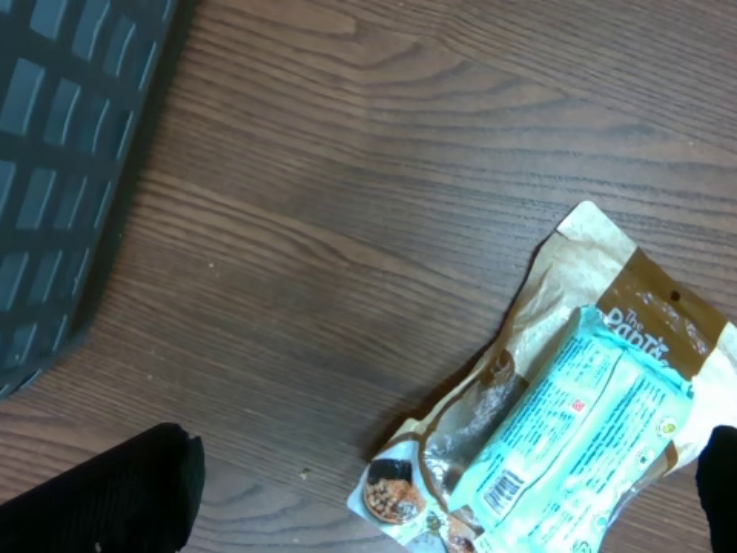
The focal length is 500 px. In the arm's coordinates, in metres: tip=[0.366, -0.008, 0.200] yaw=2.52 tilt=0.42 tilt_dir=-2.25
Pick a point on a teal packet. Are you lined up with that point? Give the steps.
Teal packet: at (590, 427)
Where the gripper would land: (421, 320)
Offset right in the picture ~ 0.085 m
Offset up in the picture ~ -0.047 m
Picture right, in the arm's axes = (cos(yaw), sin(yaw)) = (cos(2.52), sin(2.52)) = (-0.813, 0.582)
Picture up, in the arm's axes = (-sin(yaw), cos(yaw)) = (-0.582, -0.813)
Move = offset right * picture right + offset up * picture up = 0.085 * (-0.813, 0.582) + (-0.047) * (-0.582, -0.813) = (-0.042, 0.088) m
New position = tip + move = (0.366, -0.008) + (-0.042, 0.088) = (0.324, 0.080) m
Distance to move = sqrt((-0.042)**2 + 0.088**2) = 0.098 m
Lined up (within 0.02 m)? 0.098 >= 0.02, so no
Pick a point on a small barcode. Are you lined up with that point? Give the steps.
Small barcode: at (501, 493)
Where the gripper would land: (421, 320)
Offset right in the picture ~ 0.041 m
Offset up in the picture ~ -0.084 m
Picture right, in the arm's axes = (cos(yaw), sin(yaw)) = (cos(2.52), sin(2.52)) = (-0.813, 0.582)
Picture up, in the arm's axes = (-sin(yaw), cos(yaw)) = (-0.582, -0.813)
Move = offset right * picture right + offset up * picture up = 0.041 * (-0.813, 0.582) + (-0.084) * (-0.582, -0.813) = (0.016, 0.092) m
New position = tip + move = (0.366, -0.008) + (0.016, 0.092) = (0.382, 0.084) m
Distance to move = sqrt(0.016**2 + 0.092**2) = 0.093 m
Lined up (within 0.02 m)? 0.093 >= 0.02, so no
